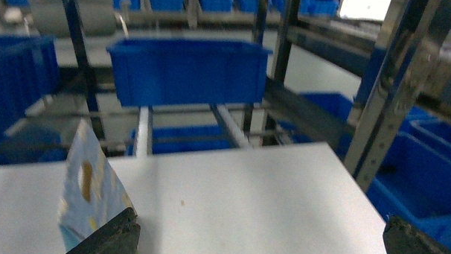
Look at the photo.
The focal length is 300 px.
I want to know how far the bag at (88, 182) is from the camera. Round it.
25 cm
Tell me if the bag at (88, 182) is further right than the fingers. (yes/no)
no
